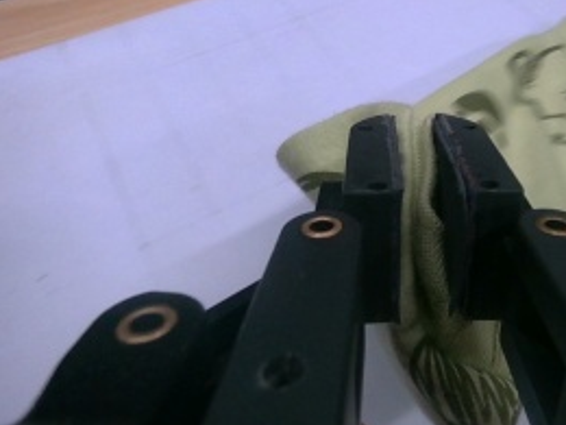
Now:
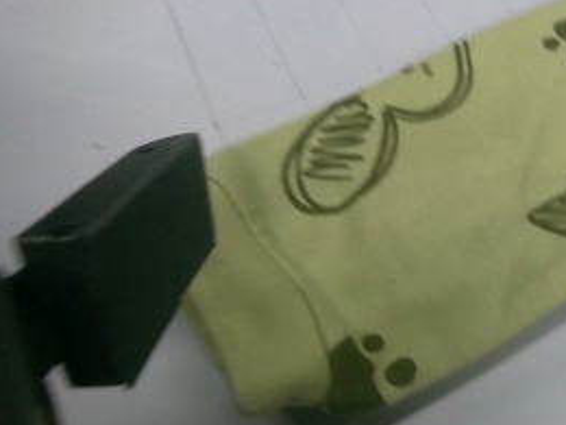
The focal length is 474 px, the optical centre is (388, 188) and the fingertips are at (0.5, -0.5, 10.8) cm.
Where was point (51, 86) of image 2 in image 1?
[3, 230]
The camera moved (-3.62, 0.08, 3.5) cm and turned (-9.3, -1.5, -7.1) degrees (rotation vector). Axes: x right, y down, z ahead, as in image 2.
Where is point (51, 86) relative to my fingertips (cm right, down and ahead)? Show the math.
Same point in image 1: (3, 230)
Lens distortion: small, but the parallax is too slight for a reliable depth
Depth by eye: about 15.8 cm
Right of the camera: about -11.4 cm
Down from the camera: about -3.5 cm
Offset = (right, down, depth) - fingertips = (-11.4, -3.5, 15.8) - (0.5, -0.5, 10.8) = (-11.9, -3.0, 5.0) cm
Between the fingers? no
